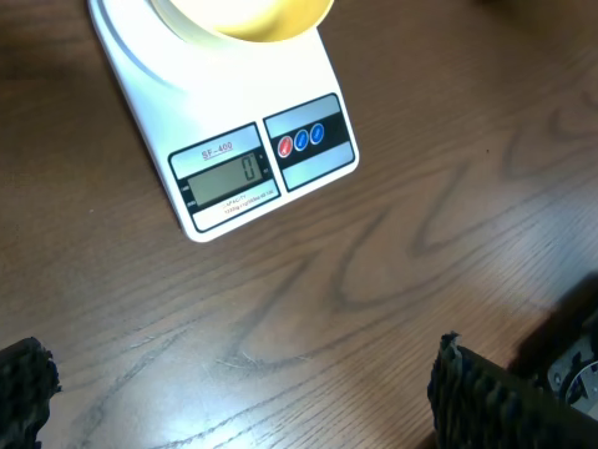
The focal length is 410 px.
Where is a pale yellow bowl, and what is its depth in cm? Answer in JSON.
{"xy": [256, 20], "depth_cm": 25.9}
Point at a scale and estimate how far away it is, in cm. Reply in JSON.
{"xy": [238, 105], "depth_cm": 27.3}
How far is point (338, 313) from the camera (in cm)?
32.2
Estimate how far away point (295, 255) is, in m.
0.310
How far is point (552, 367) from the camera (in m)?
0.388
